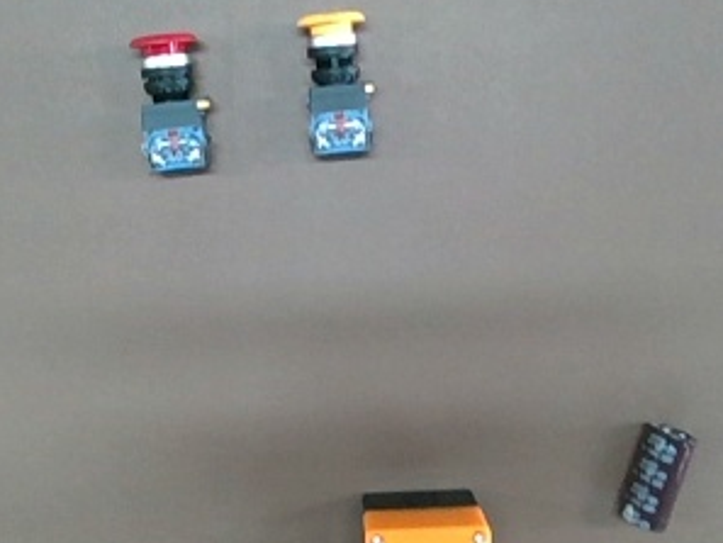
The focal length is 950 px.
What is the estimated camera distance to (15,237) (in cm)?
56.7

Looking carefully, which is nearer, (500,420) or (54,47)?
(54,47)

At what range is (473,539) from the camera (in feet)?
1.759

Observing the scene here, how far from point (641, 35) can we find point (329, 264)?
0.755 feet

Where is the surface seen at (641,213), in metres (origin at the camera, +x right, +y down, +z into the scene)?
(0.170, -0.036, 0.578)

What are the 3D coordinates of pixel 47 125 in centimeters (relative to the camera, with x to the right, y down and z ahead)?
(-18.8, -8.8, 55.9)

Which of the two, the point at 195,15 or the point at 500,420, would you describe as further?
the point at 500,420

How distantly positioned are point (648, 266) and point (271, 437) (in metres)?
0.256

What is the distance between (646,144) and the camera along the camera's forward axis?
57.3 cm

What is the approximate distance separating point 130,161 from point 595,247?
28.7 cm

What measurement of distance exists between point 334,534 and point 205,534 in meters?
0.082

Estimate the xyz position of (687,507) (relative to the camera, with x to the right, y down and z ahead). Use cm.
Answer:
(20.8, 15.1, 60.4)

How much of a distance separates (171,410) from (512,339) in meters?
0.216

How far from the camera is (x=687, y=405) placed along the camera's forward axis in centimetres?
59.6

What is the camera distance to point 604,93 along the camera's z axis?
568 mm

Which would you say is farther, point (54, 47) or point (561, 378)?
point (561, 378)

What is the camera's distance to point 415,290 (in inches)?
22.83

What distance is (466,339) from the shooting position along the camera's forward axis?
0.585 m

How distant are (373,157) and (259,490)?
221 millimetres

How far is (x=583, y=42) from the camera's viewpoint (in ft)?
1.850

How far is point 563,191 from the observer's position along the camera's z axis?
575 millimetres
